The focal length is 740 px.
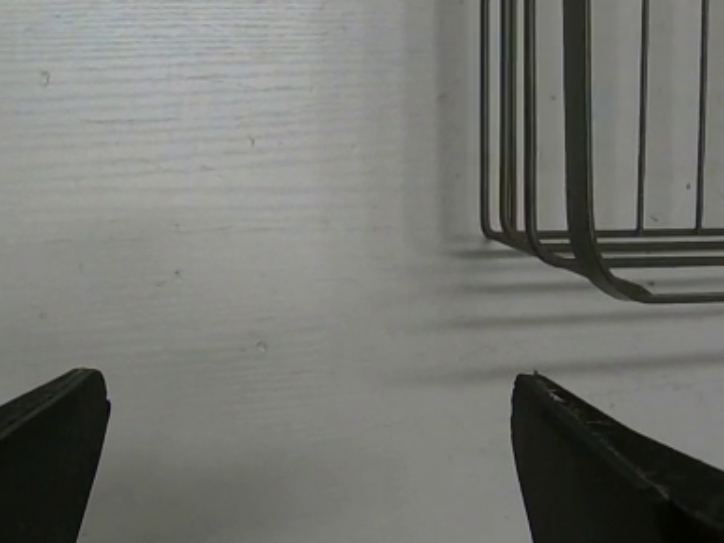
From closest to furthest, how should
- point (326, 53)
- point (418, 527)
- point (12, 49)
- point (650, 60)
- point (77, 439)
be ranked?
point (77, 439) < point (12, 49) < point (326, 53) < point (418, 527) < point (650, 60)

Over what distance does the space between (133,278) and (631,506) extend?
215mm

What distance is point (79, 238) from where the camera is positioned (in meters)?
0.261

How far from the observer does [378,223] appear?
0.298 m

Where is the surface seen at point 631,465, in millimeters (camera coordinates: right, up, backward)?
(34, -25, -94)

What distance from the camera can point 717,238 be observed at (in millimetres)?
352

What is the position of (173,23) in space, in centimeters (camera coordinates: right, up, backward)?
(-6.9, 9.0, -26.9)

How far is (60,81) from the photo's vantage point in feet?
0.843

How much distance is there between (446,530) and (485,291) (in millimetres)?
105

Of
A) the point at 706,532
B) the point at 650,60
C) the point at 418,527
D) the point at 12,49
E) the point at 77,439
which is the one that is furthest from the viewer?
the point at 650,60

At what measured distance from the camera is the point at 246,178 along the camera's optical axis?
0.919ft

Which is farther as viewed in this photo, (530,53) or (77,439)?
(530,53)

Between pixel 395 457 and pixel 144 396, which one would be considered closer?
pixel 144 396

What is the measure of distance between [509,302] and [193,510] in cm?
15.7

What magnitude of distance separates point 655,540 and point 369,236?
0.724 ft

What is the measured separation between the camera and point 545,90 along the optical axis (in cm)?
31.9

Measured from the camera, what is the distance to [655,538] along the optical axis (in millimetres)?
83

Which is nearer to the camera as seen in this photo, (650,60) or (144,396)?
(144,396)

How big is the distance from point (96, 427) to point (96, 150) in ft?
0.482

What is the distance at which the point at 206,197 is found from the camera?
0.904 ft

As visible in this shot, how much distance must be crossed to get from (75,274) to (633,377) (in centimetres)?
24.7

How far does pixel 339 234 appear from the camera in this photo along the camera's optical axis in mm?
293

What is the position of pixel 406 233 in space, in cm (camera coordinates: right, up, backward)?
(1.8, 1.5, -30.2)
